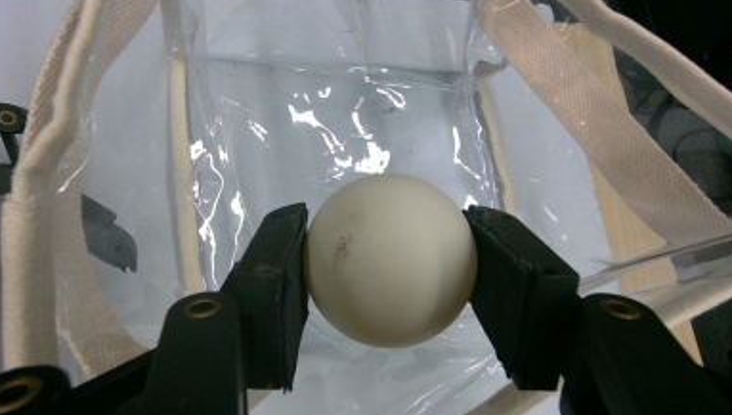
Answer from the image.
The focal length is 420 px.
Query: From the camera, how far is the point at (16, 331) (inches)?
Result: ~3.0 in
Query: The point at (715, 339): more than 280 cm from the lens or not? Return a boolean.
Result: False
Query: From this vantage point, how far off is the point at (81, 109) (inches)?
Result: ~3.6 in
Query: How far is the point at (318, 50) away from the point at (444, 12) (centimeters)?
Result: ~12.3 cm
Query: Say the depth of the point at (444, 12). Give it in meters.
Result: ~0.361 m
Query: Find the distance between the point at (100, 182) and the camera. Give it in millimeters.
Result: ~251 mm
